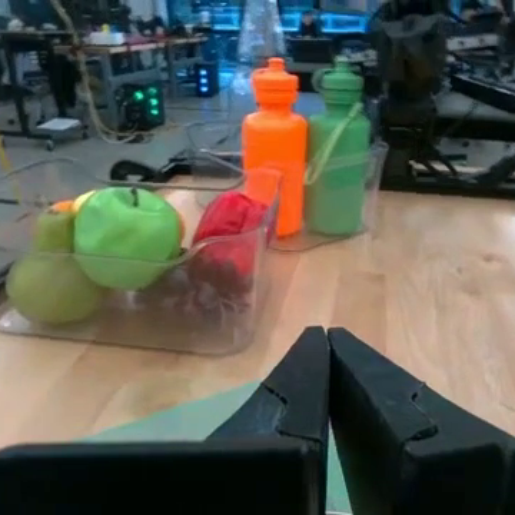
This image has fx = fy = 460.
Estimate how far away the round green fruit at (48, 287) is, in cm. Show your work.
Actual span ≈ 6.2 cm
Endpoints: (19, 259), (80, 319)
Apparent span = √((80 - 19)² + (319 - 259)²) = 86 px
Distance from the camera = focal length × actual span / apparent span = 460 × 6.2 / 86 = 33.2 cm
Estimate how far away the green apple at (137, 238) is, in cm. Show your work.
Actual span ≈ 7.3 cm
Endpoints: (75, 238), (179, 238)
Apparent span = 179 - 75 = 104 px
Distance from the camera = focal length × actual span / apparent span = 460 × 7.3 / 104 = 32.3 cm
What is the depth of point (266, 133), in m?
0.493
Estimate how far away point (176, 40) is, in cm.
518.2
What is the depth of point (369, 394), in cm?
7.2
